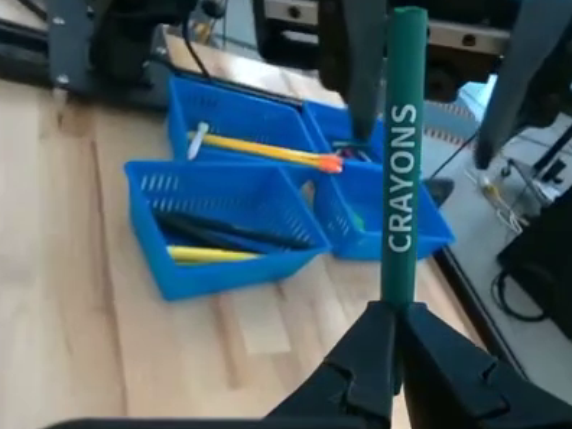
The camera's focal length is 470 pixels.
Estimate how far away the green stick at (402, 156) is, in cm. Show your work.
Physical size ≈ 6.3 cm
Opposite edges: (397, 307), (408, 8)
Size in the image = √((408 − 397)² + (307 − 8)²) = 299 px
Distance = focal length × physical size / size in the image = 470 × 6.3 / 299 = 9.9 cm
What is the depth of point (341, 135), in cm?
65.5
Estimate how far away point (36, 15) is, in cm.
51.2
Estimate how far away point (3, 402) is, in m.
0.269
